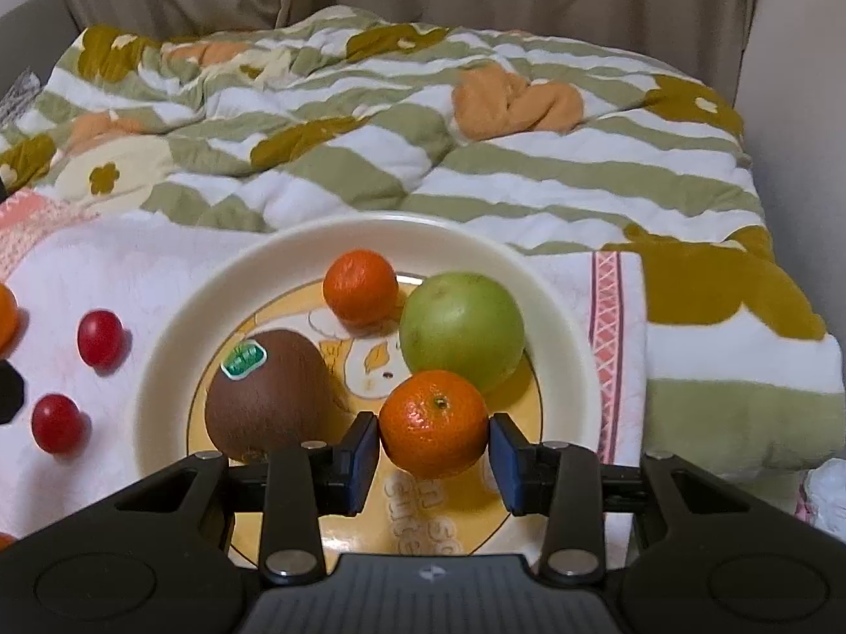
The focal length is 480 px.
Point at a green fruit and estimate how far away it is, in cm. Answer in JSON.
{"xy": [461, 324], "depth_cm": 18.4}
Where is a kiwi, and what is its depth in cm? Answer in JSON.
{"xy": [275, 406], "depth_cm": 16.9}
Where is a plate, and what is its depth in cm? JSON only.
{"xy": [271, 287], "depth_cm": 24.9}
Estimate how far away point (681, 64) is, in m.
1.067
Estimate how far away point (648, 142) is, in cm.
66.0
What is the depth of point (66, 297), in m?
0.278
